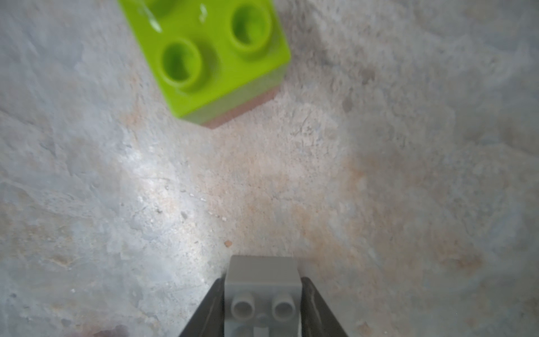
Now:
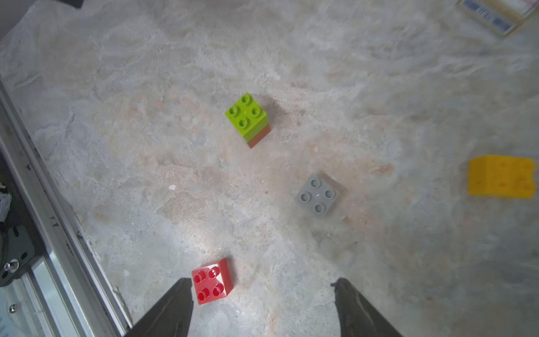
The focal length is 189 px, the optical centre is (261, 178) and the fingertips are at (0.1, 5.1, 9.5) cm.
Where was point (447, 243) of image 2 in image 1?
out of view
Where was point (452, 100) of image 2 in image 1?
out of view
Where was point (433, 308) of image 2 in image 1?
out of view
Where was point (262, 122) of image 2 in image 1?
[263, 81]
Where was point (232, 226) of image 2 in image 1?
[137, 291]
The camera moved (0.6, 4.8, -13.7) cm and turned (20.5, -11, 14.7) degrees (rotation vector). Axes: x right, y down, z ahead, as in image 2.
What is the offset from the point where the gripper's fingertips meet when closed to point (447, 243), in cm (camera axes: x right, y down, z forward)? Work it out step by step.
Same point in image 1: out of view, so can't triangulate
Depth ≈ 17.9 cm
Right of the camera ≈ 17.7 cm
Down from the camera ≈ 5.7 cm
From the fingertips = (right, down, depth) - fingertips = (17.7, 5.7, 17.9) - (0.1, 5.1, 9.5) = (17.6, 0.6, 8.4) cm
If I closed now, would that point be between the fingertips? no
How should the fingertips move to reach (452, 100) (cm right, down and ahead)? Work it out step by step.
Same point in image 1: out of view, so can't triangulate
Depth ≈ 19.7 cm
Right of the camera ≈ 19.9 cm
Down from the camera ≈ -7.6 cm
From the fingertips = (right, down, depth) - fingertips = (19.9, -7.6, 19.7) - (0.1, 5.1, 9.5) = (19.8, -12.7, 10.2) cm
If I closed now, would that point be between the fingertips? no
